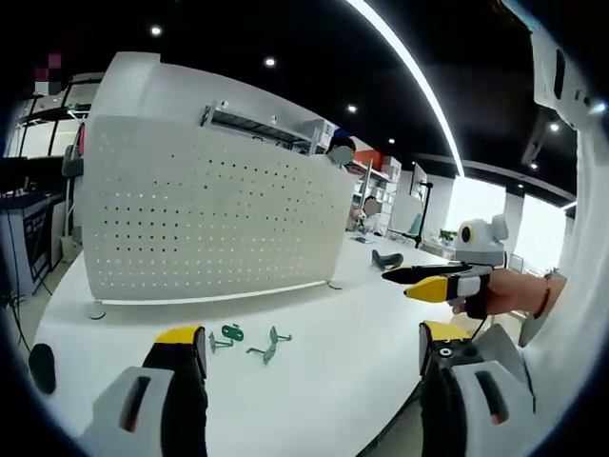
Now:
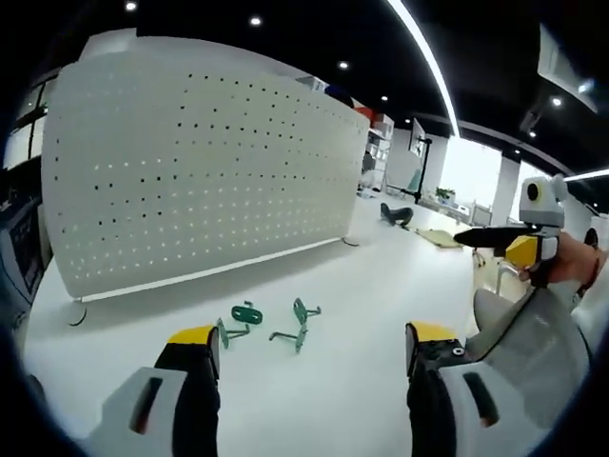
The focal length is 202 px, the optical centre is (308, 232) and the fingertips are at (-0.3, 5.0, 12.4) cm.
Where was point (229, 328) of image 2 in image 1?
[218, 340]
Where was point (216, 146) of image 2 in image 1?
[219, 191]
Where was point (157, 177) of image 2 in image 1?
[170, 210]
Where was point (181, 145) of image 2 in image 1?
[190, 186]
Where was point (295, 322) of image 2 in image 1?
[269, 344]
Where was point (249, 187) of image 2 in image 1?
[246, 226]
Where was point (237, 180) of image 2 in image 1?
[236, 220]
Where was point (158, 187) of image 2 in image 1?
[171, 218]
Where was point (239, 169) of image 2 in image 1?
[238, 212]
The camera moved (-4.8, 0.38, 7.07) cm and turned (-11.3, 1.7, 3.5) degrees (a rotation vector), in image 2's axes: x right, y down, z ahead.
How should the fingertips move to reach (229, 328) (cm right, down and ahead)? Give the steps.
In image 1: (218, 340)
Lens distortion: too large to triangulate
Depth by eye ≈ 23.6 cm
Right of the camera ≈ -10.7 cm
Down from the camera ≈ 13.0 cm
From the fingertips = (right, down, depth) - fingertips = (-10.7, 13.0, 23.6) - (-0.3, 5.0, 12.4) = (-10.4, 8.0, 11.2) cm
Between the fingers? no
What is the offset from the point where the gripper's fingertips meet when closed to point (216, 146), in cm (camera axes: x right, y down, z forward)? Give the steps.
In image 1: (219, 191)
Lens distortion: too large to triangulate
Depth by eye ≈ 26.3 cm
Right of the camera ≈ -14.0 cm
Down from the camera ≈ -13.2 cm
From the fingertips = (right, down, depth) - fingertips = (-14.0, -13.2, 26.3) - (-0.3, 5.0, 12.4) = (-13.7, -18.2, 13.9) cm
Between the fingers? no
